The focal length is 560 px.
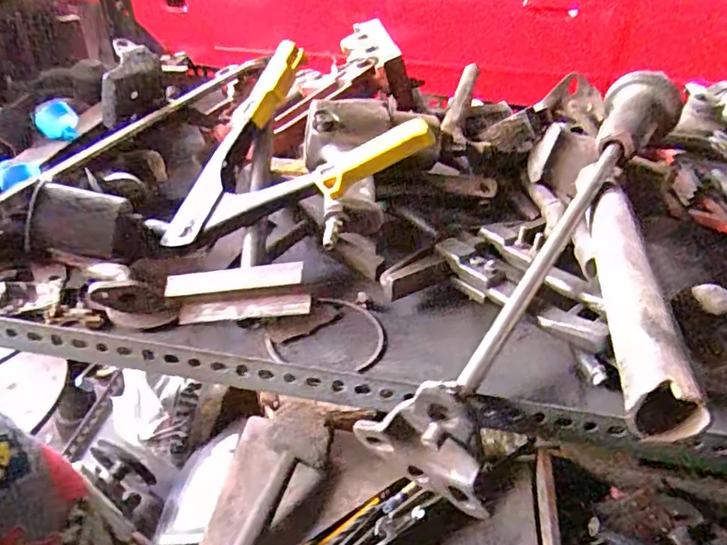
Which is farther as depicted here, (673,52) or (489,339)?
(673,52)

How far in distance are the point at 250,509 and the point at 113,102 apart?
20.69 inches

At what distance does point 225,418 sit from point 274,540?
0.863 feet

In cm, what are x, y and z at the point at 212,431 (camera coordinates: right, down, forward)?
(-24.6, 25.8, 90.2)

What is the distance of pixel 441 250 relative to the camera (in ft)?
1.731

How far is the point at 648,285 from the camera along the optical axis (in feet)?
1.304

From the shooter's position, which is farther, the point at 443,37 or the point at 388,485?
the point at 443,37

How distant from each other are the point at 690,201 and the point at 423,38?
4.572 feet

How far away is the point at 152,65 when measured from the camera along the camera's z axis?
2.265 feet

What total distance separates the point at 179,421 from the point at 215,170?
0.482 m

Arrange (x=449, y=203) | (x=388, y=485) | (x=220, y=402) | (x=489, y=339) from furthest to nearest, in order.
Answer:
(x=220, y=402), (x=388, y=485), (x=449, y=203), (x=489, y=339)

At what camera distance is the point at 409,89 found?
73.1cm

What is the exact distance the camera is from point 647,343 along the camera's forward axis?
1.148 ft

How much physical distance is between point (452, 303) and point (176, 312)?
0.802 ft

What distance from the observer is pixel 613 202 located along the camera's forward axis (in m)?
0.522

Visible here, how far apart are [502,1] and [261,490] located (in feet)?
5.386

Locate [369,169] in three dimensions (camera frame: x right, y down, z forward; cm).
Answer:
(0.5, -8.7, 46.6)

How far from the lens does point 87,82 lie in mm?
767

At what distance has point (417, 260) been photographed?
0.524 metres

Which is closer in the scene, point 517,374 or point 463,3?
point 517,374

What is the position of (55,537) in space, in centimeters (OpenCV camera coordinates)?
(-16.4, 14.1, 29.6)

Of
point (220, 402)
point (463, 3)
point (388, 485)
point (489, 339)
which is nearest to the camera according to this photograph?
point (489, 339)

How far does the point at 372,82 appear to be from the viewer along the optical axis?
0.696m
